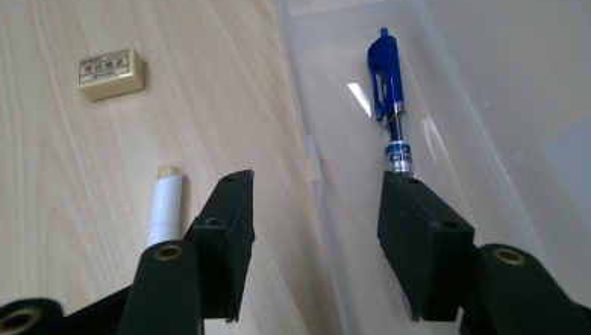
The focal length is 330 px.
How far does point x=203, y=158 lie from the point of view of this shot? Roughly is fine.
About 7 inches
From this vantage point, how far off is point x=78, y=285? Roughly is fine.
About 6 inches
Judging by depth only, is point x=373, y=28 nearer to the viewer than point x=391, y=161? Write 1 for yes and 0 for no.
0
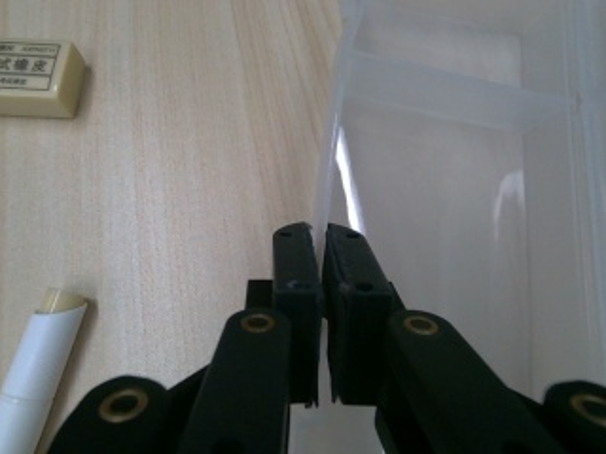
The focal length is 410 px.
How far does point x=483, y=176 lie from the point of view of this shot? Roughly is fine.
About 5 inches
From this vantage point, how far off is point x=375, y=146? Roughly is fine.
About 5 inches
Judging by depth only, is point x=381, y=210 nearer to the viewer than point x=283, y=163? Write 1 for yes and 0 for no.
1
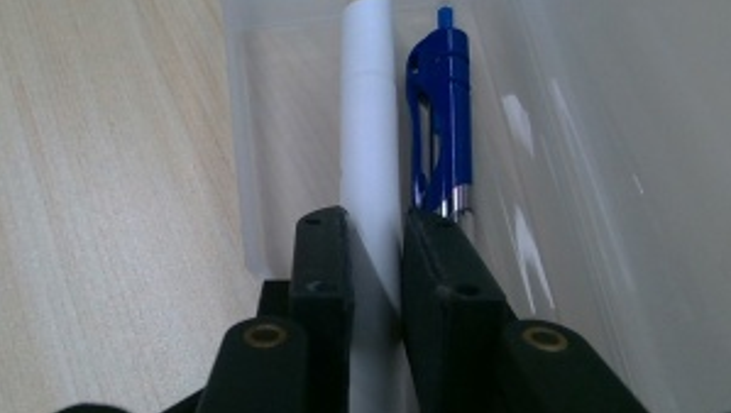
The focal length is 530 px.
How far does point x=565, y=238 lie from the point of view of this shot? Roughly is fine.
About 5 inches
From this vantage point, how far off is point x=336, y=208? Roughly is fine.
About 4 inches
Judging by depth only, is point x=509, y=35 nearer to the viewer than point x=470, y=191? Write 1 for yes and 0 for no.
0
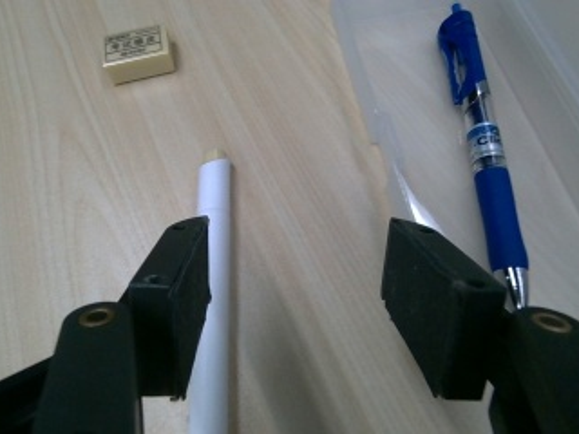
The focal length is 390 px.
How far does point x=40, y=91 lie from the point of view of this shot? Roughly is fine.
About 7 inches
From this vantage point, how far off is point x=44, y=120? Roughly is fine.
About 7 inches
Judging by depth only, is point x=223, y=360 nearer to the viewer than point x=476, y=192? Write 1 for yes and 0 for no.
1
